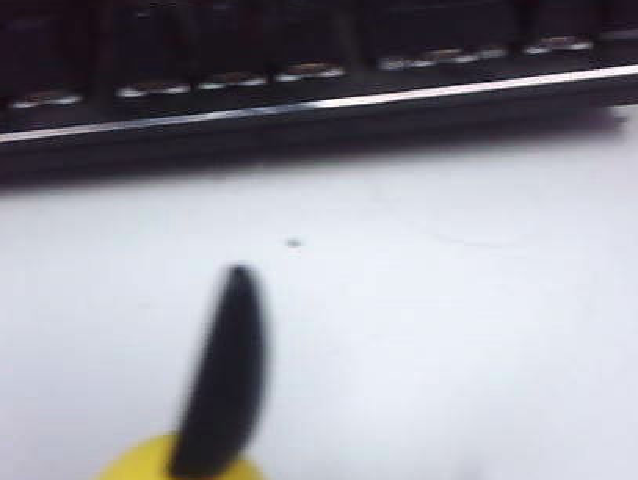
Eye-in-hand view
how far away is point (x=129, y=201) from the camera in this shot
Answer in meters. Approx. 0.192 metres.
What's the range from the camera to point (x=624, y=79) (meters)? Approx. 0.173 metres.
Let me know the depth of point (x=5, y=195). Answer in meters. Approx. 0.195 metres.
From this vantage point, how far off is point (x=32, y=40) (meters)? Approx. 0.173 metres.
Is the camera closer to point (x=184, y=77) than to point (x=549, y=399)? Answer yes or no. No.
